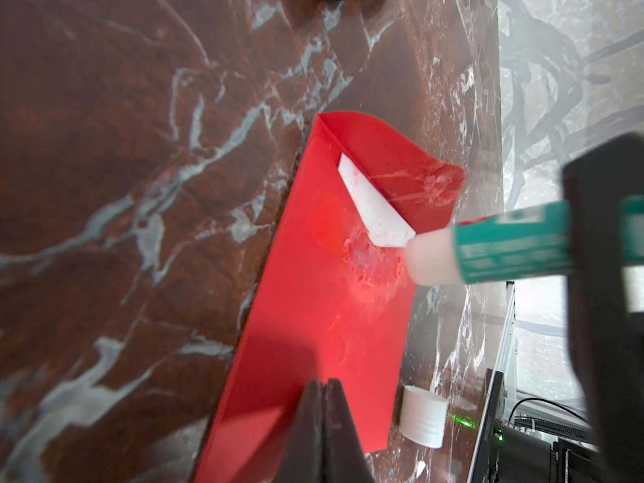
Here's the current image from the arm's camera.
- What's the distance to the glue stick seen at <517, 246> from the camera position? Measure in m.
- ~0.089 meters
- distance pixel <467, 279> and the glue stick seen at <517, 246>
Measure in m.
- ~0.020 meters
- How much is the distance from pixel <257, 237> to pixel <245, 457>? Measure in m.
- ~0.059 meters
- What's the distance from my viewpoint to pixel <339, 213>? Measure in m.
- ~0.105 meters
- Range to pixel <257, 237>? Measure in m.
- ~0.081 meters
- For this image, is the camera closer to pixel <204, 309> or not, when compared with pixel <467, 279>?
- yes
